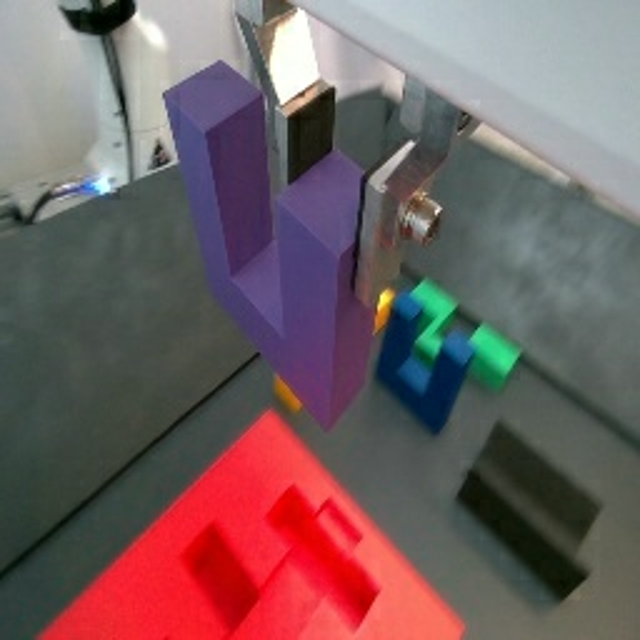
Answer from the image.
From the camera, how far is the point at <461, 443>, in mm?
483mm
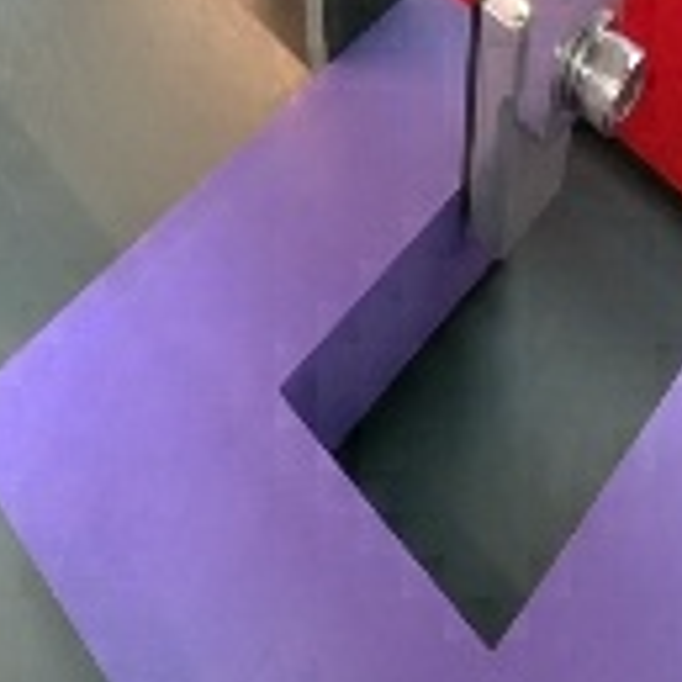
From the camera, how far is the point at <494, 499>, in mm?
150mm
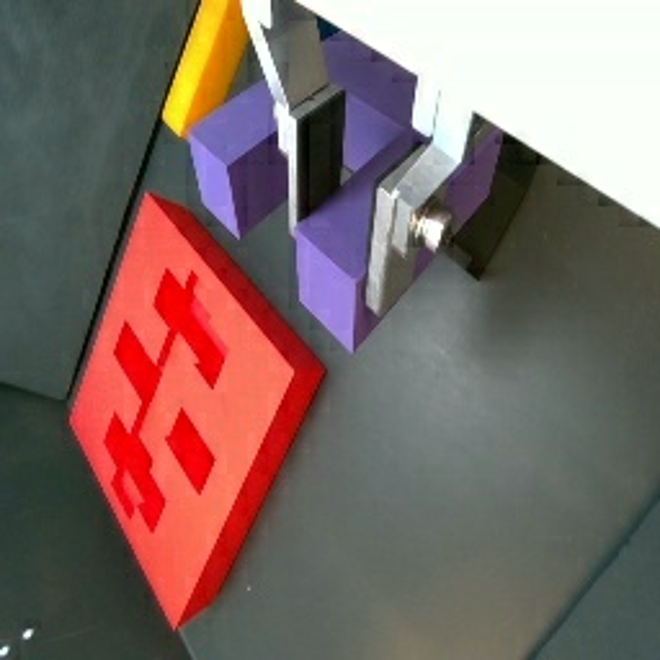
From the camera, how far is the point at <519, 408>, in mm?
284mm
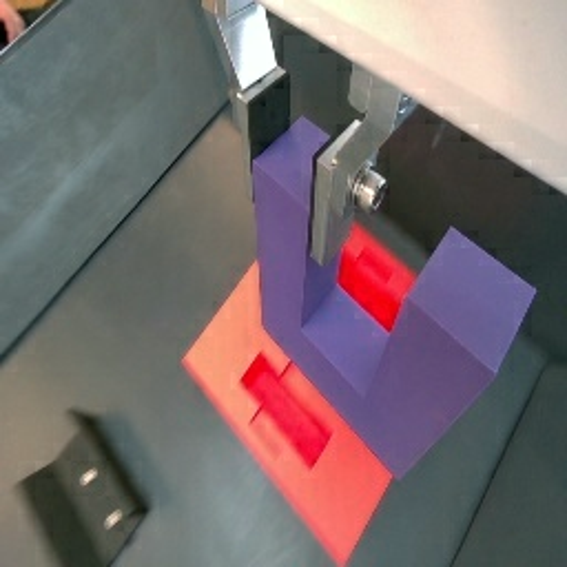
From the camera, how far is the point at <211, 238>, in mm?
504mm
